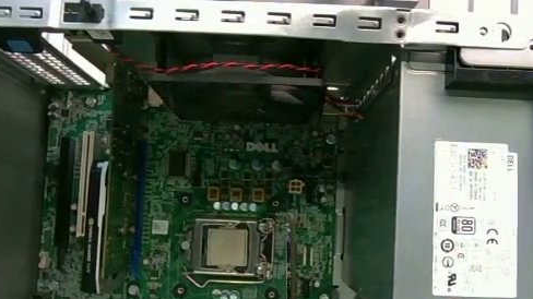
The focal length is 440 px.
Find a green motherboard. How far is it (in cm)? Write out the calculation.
Pixel: (172, 216)
Endpoints: (42, 220), (335, 244)
Size in the image = √((335 − 42)² + (244 − 220)²) = 294 px
Real size ≈ 24.3 cm
Depth = focal length × real size / size in the image = 440 × 24.3 / 294 = 36.4 cm
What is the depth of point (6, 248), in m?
0.317
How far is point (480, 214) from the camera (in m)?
0.217
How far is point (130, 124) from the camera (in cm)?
32.4
